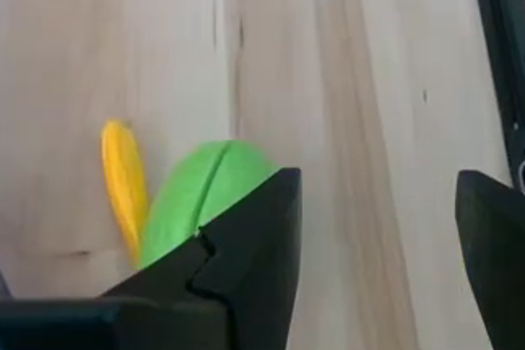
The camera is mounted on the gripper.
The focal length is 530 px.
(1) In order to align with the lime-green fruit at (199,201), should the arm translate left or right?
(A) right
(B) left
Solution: B
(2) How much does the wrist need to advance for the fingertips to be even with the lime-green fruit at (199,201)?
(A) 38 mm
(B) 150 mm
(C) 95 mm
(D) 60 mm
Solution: D
